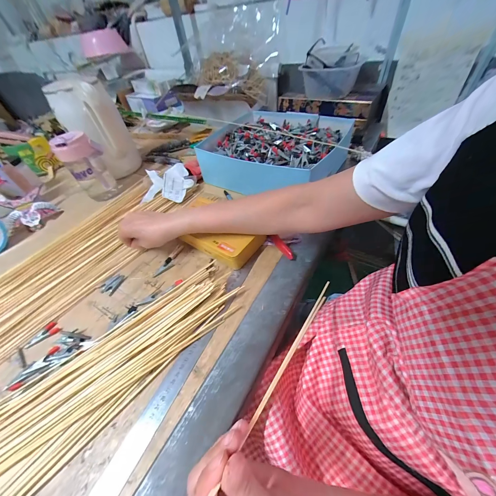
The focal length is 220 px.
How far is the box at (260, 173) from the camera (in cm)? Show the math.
Edges: (197, 159), (354, 124)
True size ≈ 42.7 cm
Apparent size = sqrt((354 - 197)^2 + (159 - 124)^2) = 161 px
Depth = focal length * true size / apparent size = 220 * 42.7 / 161 = 58.3 cm
